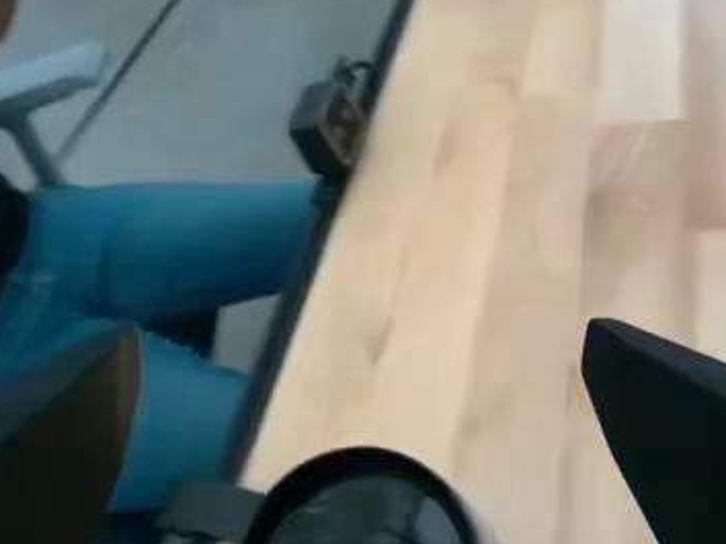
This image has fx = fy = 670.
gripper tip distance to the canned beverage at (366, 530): 4.9 centimetres
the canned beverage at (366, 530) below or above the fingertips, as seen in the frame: below
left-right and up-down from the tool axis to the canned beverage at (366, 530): 0.1 centimetres to the right and 4.8 centimetres down
